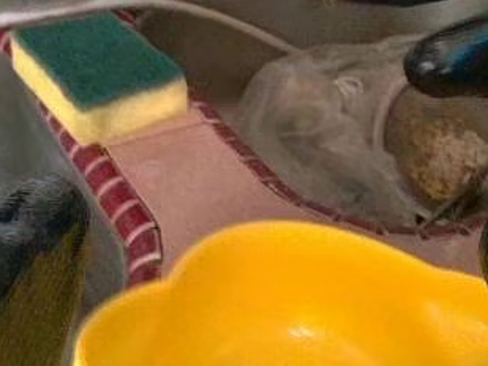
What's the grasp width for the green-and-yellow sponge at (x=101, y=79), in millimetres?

73 millimetres

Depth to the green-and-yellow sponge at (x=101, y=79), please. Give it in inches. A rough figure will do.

14 inches

